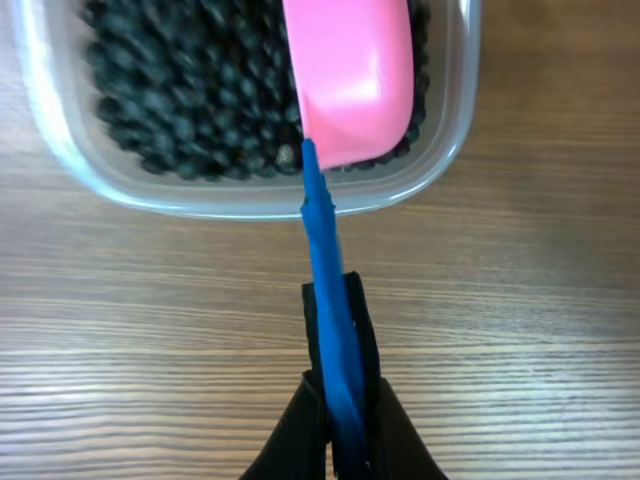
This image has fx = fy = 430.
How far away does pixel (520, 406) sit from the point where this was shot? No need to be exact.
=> 27 centimeters
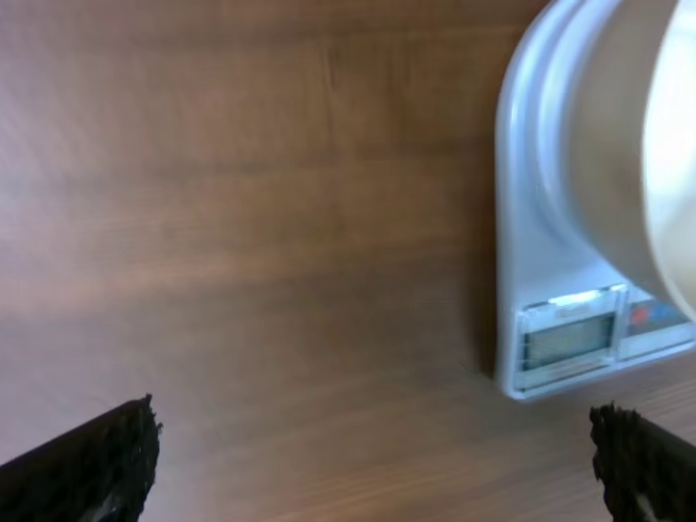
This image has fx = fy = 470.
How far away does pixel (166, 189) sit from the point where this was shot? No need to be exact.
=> 21 centimeters
